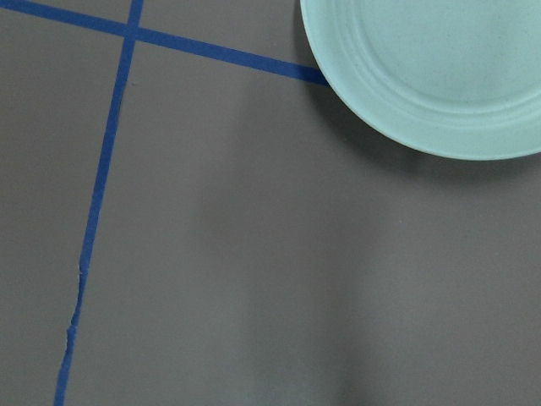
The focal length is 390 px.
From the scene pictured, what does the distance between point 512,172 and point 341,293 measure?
149 mm

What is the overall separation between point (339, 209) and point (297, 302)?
81 millimetres

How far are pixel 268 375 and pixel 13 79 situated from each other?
33.0 centimetres

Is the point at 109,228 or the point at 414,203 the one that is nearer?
the point at 414,203

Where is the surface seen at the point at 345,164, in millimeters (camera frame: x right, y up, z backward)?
(55, 28, -290)

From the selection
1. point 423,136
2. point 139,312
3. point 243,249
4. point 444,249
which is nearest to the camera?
point 423,136

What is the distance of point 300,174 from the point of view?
297 mm

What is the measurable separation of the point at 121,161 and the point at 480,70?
27.6 centimetres

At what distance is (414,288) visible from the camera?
0.955ft

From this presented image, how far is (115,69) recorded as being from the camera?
1.029ft

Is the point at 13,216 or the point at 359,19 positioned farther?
the point at 13,216

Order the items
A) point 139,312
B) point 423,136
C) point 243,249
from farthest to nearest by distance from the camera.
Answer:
1. point 139,312
2. point 243,249
3. point 423,136

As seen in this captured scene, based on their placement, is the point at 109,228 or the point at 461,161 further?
the point at 109,228

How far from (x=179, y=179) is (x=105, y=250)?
9.2cm

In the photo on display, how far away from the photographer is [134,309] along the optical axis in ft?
1.096

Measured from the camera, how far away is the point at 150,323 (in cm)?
33.3

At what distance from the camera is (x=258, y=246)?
1.014ft

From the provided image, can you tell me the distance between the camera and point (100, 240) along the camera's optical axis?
0.332 m

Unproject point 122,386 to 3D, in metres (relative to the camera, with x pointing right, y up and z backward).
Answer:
(-0.131, -0.163, -0.344)

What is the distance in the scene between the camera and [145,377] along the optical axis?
33.9 centimetres

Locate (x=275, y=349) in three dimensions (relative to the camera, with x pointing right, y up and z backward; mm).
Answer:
(4, -120, -316)

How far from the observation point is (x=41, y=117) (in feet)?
1.083

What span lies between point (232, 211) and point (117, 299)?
129 mm
